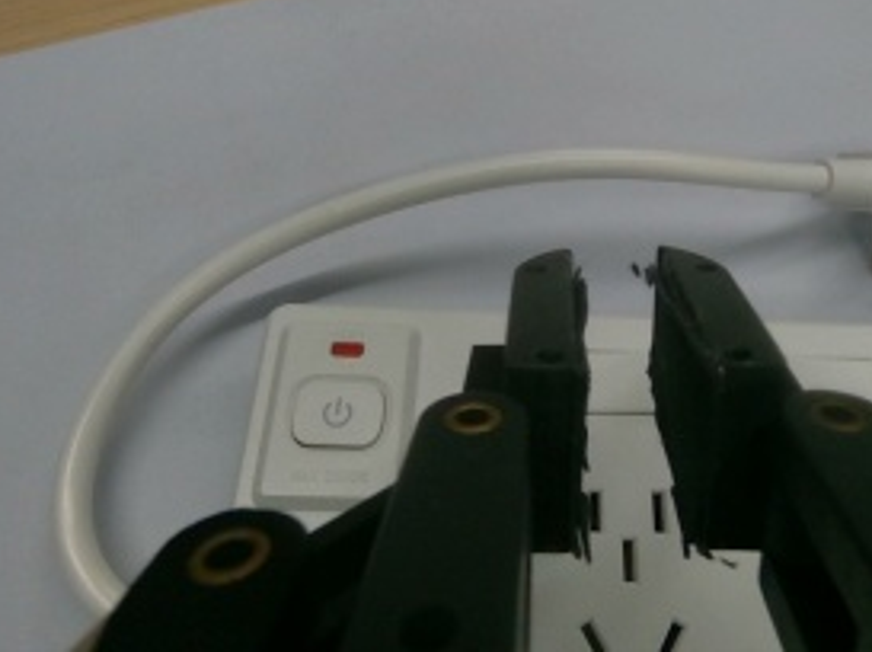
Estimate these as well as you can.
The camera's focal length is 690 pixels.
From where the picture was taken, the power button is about 140 millimetres away.
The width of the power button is 18 millimetres.
